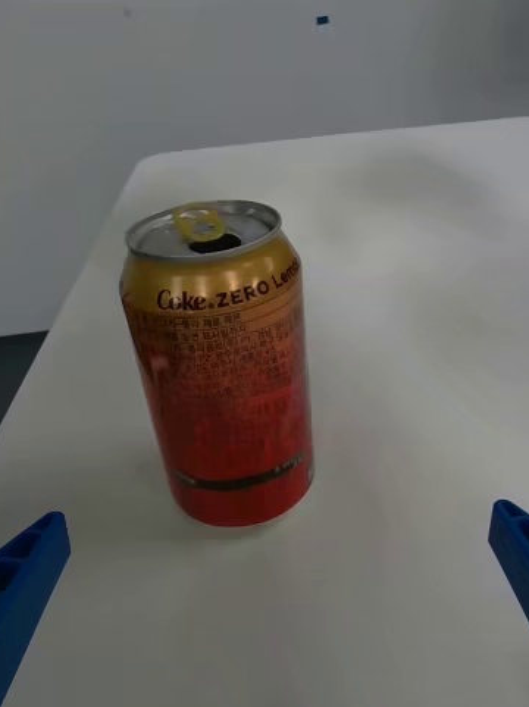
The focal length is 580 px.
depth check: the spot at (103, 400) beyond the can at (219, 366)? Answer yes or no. yes
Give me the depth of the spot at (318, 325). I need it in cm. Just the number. 38.5
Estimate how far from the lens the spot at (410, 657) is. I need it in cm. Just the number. 18.8
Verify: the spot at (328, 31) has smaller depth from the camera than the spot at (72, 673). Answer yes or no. no
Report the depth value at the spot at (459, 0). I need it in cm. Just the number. 147.2
